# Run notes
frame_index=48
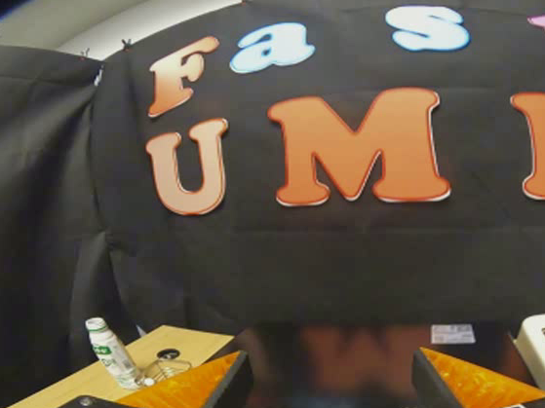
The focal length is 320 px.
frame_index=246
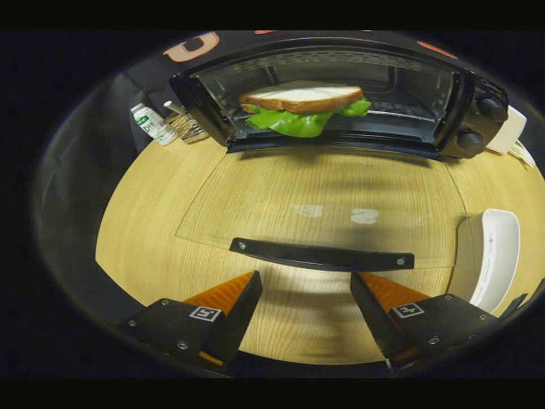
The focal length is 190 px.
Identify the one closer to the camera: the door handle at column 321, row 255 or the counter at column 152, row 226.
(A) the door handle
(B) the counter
(A)
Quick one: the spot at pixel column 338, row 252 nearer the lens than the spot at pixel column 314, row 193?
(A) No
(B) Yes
(B)
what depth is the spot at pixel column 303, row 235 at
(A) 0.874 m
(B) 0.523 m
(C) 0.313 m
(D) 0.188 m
(D)
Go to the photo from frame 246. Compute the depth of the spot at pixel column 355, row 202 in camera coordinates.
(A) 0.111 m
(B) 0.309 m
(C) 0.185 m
(C)
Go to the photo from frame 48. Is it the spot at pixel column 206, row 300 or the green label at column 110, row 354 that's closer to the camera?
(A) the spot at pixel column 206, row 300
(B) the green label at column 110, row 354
(B)
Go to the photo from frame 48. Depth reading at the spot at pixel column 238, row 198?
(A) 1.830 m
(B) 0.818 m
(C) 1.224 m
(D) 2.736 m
(B)
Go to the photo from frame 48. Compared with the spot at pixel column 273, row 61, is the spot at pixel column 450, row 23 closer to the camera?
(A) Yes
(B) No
(A)
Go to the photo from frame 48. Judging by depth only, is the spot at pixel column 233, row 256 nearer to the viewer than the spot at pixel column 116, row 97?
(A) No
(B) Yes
(B)
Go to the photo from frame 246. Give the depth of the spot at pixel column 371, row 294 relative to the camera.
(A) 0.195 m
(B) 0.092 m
(B)
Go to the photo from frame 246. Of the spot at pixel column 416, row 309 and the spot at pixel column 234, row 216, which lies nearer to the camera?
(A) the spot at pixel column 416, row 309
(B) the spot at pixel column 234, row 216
(A)
